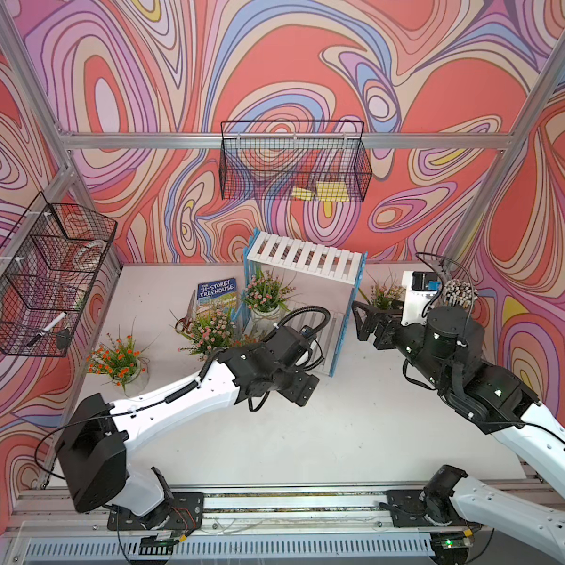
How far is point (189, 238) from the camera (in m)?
1.182
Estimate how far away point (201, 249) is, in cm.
121.6
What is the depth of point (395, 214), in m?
1.129
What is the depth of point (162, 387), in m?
0.492
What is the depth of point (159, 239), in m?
1.180
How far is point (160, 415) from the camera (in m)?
0.457
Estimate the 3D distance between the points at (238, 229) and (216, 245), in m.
0.108
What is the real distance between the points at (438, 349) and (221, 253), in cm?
88.6
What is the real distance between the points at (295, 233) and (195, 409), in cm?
81.6
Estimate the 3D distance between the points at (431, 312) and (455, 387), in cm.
10.8
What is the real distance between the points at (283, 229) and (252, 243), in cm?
30.5
